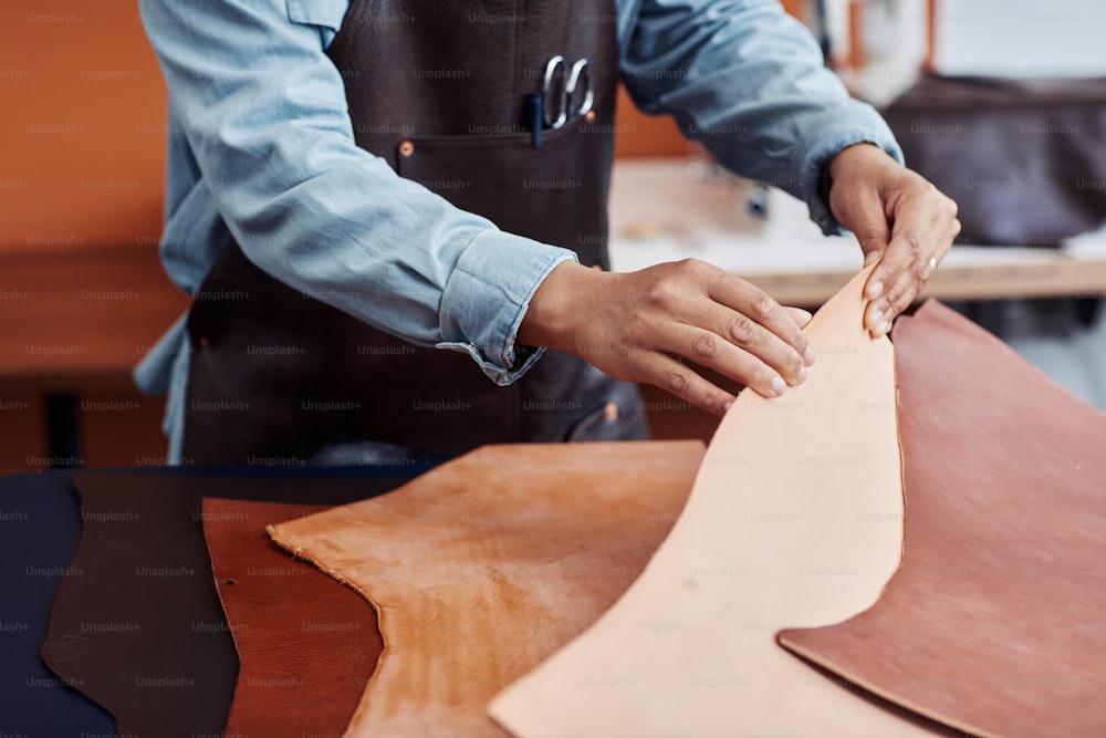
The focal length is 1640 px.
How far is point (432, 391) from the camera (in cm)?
143.9
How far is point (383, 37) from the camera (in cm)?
130.3
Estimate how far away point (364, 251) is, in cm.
113.8
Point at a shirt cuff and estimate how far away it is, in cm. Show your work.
Location: (496, 301)
Edges: (478, 364), (514, 236)
Size in the image = √((514 - 478)² + (364 - 236)²) = 133 px
True size ≈ 9.0 cm
Distance from the camera = focal length · true size / size in the image = 1640 · 9.0 / 133 = 111.0 cm
